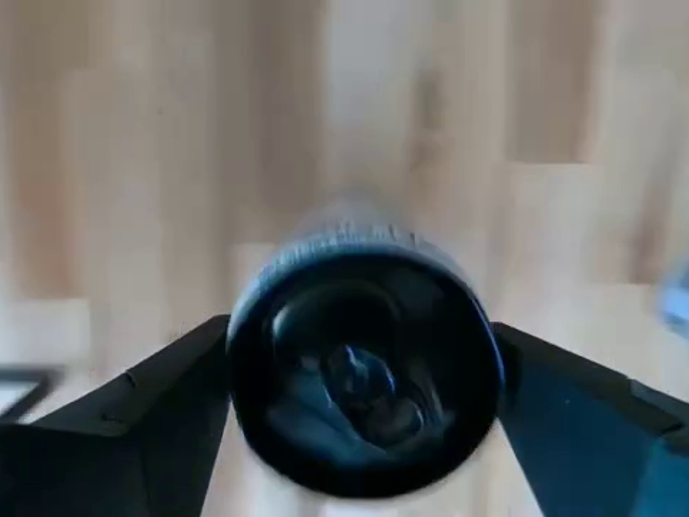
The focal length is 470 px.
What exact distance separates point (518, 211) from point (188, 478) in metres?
0.212

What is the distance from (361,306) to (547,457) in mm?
42

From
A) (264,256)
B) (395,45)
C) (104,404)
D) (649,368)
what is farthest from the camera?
(649,368)

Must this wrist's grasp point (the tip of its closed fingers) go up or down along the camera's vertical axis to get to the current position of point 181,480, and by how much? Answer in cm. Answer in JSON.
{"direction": "down", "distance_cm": 1.8}

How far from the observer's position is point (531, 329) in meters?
0.260

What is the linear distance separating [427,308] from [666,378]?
254mm

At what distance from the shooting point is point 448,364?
0.090 m

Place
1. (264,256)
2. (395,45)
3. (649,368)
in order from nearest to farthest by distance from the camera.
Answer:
(395,45) → (264,256) → (649,368)

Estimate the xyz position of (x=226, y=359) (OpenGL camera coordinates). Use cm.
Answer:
(-2.4, -2.0, -9.2)

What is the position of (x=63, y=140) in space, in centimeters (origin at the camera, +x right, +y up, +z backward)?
(-14.2, 6.0, -22.8)

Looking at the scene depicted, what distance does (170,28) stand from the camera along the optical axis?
0.217m

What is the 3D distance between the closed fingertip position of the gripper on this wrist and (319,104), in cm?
15.2

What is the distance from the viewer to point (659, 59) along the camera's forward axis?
22.7 centimetres

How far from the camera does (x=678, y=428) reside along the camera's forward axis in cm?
6.2

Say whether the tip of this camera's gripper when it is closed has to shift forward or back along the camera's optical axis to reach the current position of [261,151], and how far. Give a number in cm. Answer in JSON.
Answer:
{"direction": "forward", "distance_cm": 12.3}

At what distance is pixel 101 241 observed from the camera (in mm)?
241

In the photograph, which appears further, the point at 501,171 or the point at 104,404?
the point at 501,171

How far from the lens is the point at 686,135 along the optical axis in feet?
0.774

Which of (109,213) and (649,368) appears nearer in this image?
(109,213)

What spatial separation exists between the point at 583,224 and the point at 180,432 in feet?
0.767

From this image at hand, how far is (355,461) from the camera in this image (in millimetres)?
94

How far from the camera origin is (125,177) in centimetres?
23.3

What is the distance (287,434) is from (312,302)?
0.028m

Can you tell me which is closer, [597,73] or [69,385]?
[597,73]

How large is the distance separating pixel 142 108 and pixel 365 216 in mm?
123

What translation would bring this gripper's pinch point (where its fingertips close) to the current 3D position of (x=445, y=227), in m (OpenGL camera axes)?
(0.046, 0.034, -0.135)

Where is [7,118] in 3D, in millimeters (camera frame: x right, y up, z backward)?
(-169, 70, -224)
